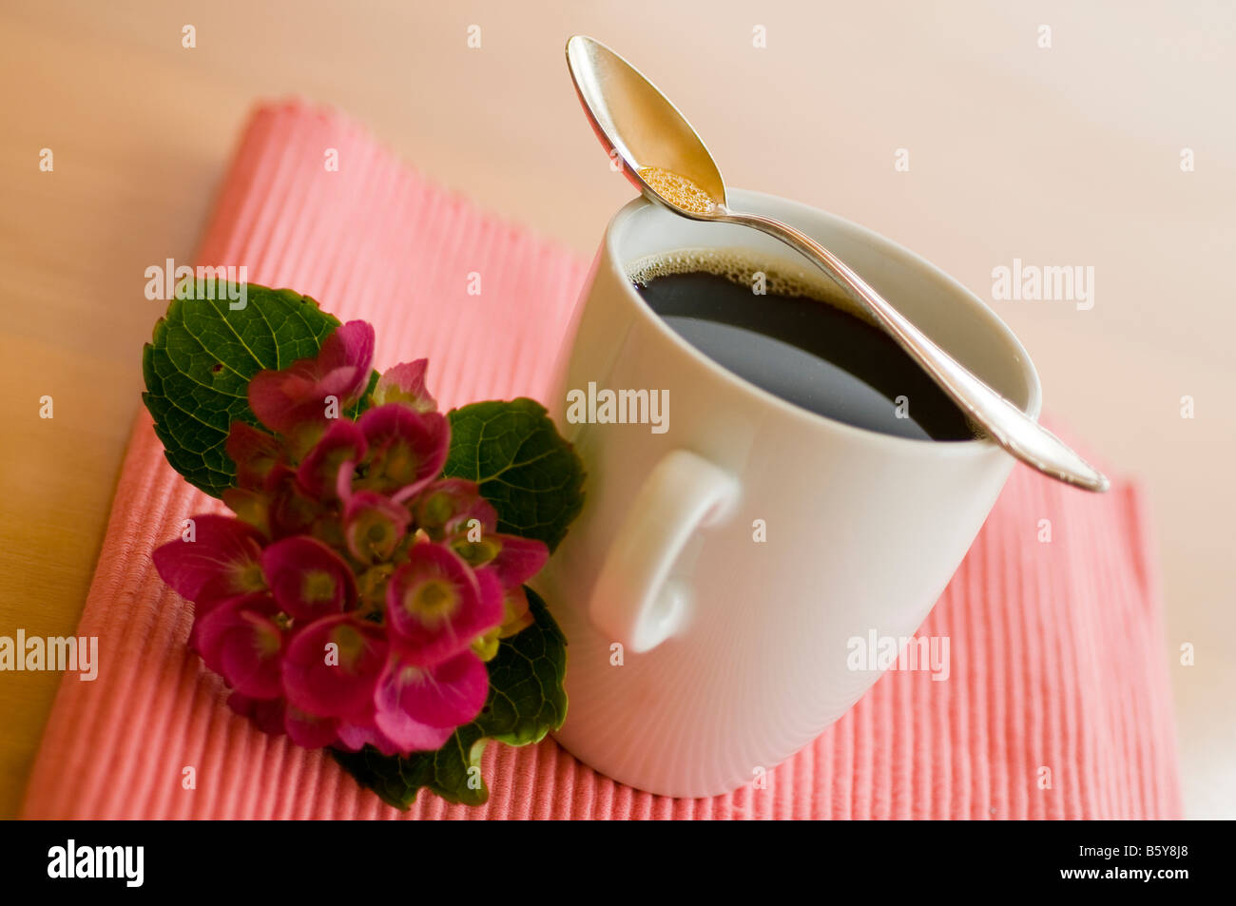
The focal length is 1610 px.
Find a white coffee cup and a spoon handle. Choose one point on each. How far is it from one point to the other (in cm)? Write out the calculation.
White coffee cup: pixel (703, 492), depth ≈ 26.9 cm
Spoon handle: pixel (942, 366), depth ≈ 28.8 cm
Difference across the image ≈ 4.9 cm
Depth difference = 28.8 - 26.9 = 1.9 cm
Straight-line distance = √(difference across the image² + depth difference²) = √(4.9² + 1.9²) = 5.3 cm
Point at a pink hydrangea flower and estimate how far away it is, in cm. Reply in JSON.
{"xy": [350, 563], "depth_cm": 27.2}
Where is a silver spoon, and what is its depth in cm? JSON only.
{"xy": [704, 198], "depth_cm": 32.8}
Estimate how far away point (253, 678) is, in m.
0.276
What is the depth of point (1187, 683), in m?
0.440
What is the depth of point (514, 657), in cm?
30.0
